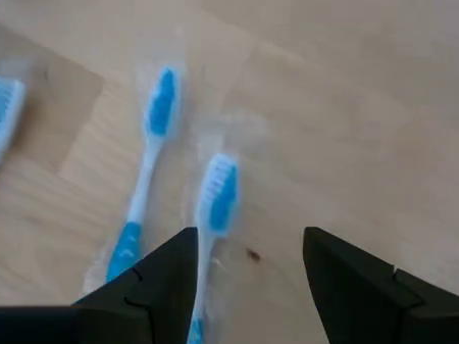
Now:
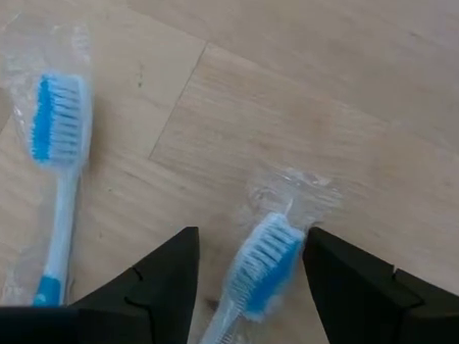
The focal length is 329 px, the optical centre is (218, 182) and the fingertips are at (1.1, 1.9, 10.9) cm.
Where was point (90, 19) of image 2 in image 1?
[169, 17]
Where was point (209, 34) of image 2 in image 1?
[262, 31]
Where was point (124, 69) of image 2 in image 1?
[191, 59]
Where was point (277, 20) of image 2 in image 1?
[320, 20]
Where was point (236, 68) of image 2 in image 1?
[280, 60]
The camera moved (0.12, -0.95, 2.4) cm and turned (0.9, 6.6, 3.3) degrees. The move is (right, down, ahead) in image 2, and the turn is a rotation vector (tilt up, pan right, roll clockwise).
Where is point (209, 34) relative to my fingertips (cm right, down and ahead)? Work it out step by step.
In image 1: (262, 31)
Lens distortion: small
With the camera's turn undone = (262, 31) rotated by (-0.9, -6.6, -3.3) degrees = (215, 37)
Shift in x = 215 - 209 = 6 px, too small to triangulate
Estimated depth ≈ 11.4 cm
Right of the camera = (x - centre x) * depth / focal length = (209 - 218) * 11.4 / 329 = -0.3 cm
Down from the camera = (y - centre y) * depth / focal length = (34 - 182) * 11.4 / 329 = -5.1 cm
From the fingertips = (right, down, depth) - fingertips = (-0.3, -5.1, 11.4) - (1.1, 1.9, 10.9) = (-1.4, -7.0, 0.5) cm
Would the fingertips close on that exact spot? no
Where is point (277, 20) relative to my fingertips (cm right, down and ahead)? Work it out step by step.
In image 1: (320, 20)
Lens distortion: small
With the camera's turn undone = (320, 20) rotated by (-0.9, -6.6, -3.3) degrees = (270, 26)
Shift in x = 270 - 277 = -7 px, too small to triangulate
Estimated depth ≈ 11.4 cm
Right of the camera = (x - centre x) * depth / focal length = (277 - 218) * 11.4 / 329 = 2.0 cm
Down from the camera = (y - centre y) * depth / focal length = (20 - 182) * 11.4 / 329 = -5.6 cm
From the fingertips = (right, down, depth) - fingertips = (2.0, -5.6, 11.4) - (1.1, 1.9, 10.9) = (0.9, -7.5, 0.5) cm
Would the fingertips close on that exact spot? no
